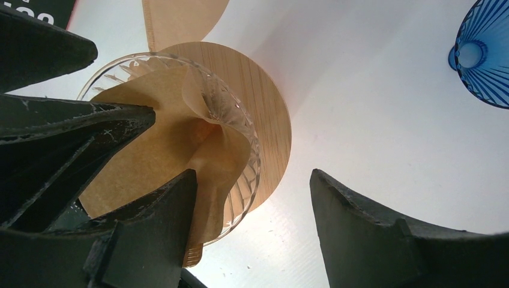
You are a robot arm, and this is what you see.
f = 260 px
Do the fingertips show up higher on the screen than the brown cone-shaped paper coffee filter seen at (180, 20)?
no
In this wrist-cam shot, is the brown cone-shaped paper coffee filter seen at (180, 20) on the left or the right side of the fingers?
left
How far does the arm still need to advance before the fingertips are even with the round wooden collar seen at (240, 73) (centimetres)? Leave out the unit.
5
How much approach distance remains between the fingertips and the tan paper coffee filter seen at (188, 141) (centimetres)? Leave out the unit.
2
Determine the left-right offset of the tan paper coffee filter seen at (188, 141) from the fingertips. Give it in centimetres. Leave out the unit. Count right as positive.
-4
